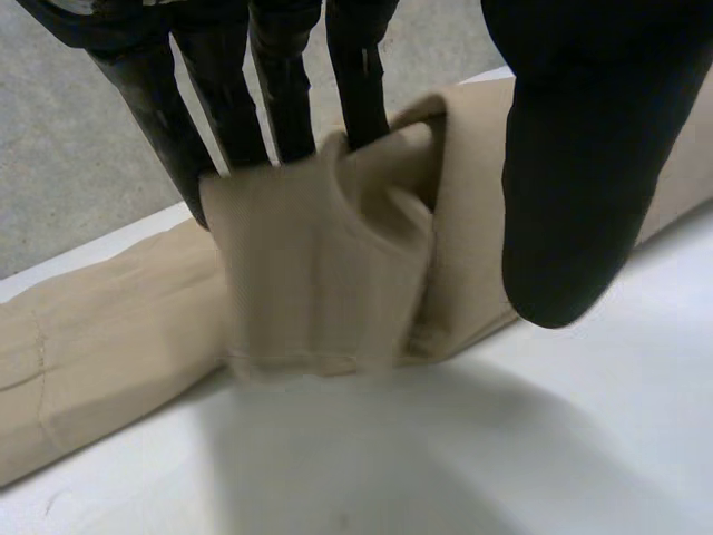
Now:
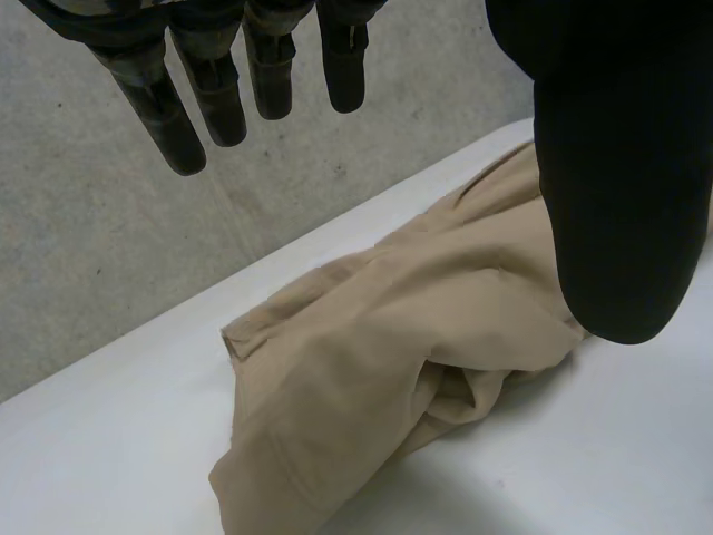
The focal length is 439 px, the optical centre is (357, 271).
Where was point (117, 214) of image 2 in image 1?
[5, 126]
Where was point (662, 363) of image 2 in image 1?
[627, 340]
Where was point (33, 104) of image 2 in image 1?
out of view
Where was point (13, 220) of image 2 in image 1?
out of view
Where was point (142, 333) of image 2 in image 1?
[37, 272]
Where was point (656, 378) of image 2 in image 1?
[618, 357]
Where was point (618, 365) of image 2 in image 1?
[574, 338]
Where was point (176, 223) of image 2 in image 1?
[85, 145]
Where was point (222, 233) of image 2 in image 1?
[143, 162]
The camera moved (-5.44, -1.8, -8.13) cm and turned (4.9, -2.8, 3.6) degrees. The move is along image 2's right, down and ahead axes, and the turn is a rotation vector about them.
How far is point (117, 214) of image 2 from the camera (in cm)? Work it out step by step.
Same point in image 1: (5, 126)
Lens distortion: small
Corrected for the turn = (5, 126) rotated by (-4.9, 2.8, -3.6) degrees = (39, 191)
Shift in x = 39 − 117 = -78 px
Pixels from centre = 39 − 357 = -318 px
Depth = (focal length × move right − pixels from centre × move ahead) ÷ shift = (439 × (-5.44) − (-318) × (-8.13)) ÷ (-78) = (-2388.16 − 2585.34) ÷ (-78) = -4973.5 ÷ (-78) = 63.8 cm
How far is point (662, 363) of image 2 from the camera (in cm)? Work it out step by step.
Same point in image 1: (627, 340)
Lens distortion: small
Corrected for the turn = (627, 340) rotated by (-4.9, 2.8, -3.6) degrees = (667, 363)
Shift in x = 667 − 662 = 5 px, too small to triangulate
Estimated depth ≈ 34.1 cm
